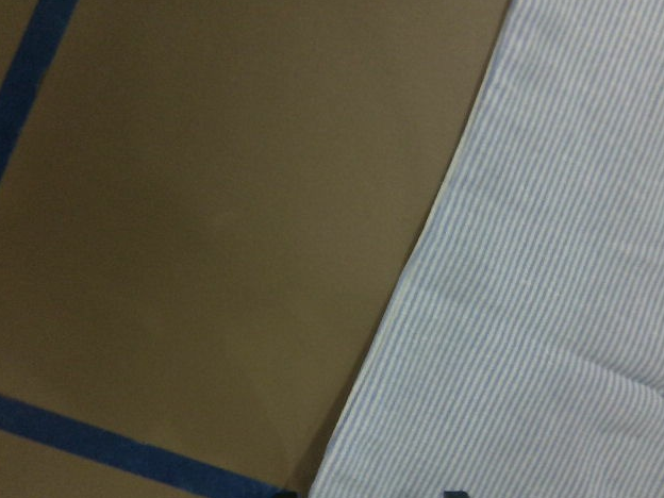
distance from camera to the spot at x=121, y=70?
14.7 cm
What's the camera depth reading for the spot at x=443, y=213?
15.9 cm
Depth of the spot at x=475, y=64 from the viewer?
15.9 cm
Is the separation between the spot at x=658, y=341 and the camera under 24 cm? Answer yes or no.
yes
